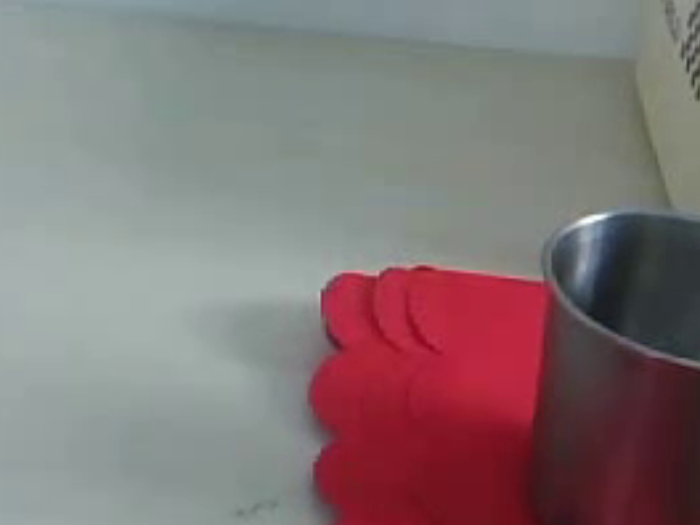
Camera-to-surface at (83, 430) range (cm)?
40.1 centimetres.
How far apart are the surface at (311, 266) and the surface at (277, 353) in real space, point to point (cm)?
5.9 centimetres.
Determine the distance from the surface at (642, 27) to the surface at (205, 157). Give it in cm.
23.2 centimetres.
